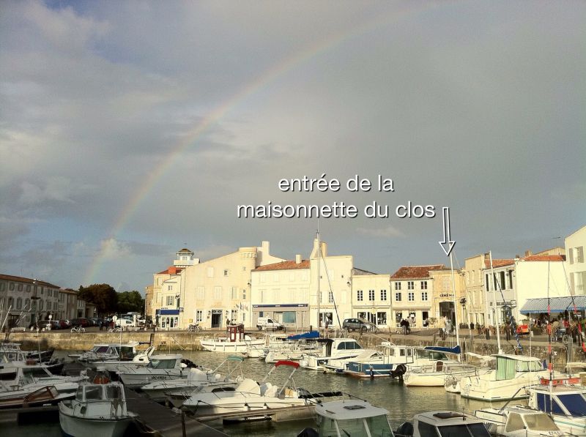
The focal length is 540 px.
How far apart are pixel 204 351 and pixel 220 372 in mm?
20944

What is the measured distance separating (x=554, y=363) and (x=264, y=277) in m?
48.7

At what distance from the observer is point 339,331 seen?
60.4 m

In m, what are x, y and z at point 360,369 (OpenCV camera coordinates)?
(4.60, 10.35, 37.06)

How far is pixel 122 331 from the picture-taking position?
65375 mm

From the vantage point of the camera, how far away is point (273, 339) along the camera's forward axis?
187 ft

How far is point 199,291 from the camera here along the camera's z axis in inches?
3049

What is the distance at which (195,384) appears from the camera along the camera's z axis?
29078 millimetres

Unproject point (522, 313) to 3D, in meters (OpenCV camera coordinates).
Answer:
(21.03, 8.72, 49.50)

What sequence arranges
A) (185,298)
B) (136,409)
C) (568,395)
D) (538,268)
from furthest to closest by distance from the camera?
1. (185,298)
2. (538,268)
3. (136,409)
4. (568,395)

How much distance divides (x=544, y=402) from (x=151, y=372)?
2231 cm

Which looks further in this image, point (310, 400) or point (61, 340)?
point (61, 340)

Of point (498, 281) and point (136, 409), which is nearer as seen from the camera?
point (136, 409)

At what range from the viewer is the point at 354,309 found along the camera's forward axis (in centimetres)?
7000

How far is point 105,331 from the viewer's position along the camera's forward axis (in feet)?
223

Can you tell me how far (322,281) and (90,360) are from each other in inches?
1433

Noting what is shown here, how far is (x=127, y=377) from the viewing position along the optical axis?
3250 centimetres

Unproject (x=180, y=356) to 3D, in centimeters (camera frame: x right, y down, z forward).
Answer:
(-702, 860, 3375)

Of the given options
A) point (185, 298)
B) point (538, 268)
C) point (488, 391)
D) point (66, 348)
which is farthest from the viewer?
point (185, 298)

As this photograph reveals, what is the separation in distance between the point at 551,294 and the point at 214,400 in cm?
3776

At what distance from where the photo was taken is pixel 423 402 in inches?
1101

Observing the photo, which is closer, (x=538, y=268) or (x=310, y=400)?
(x=310, y=400)

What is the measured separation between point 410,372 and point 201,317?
160ft
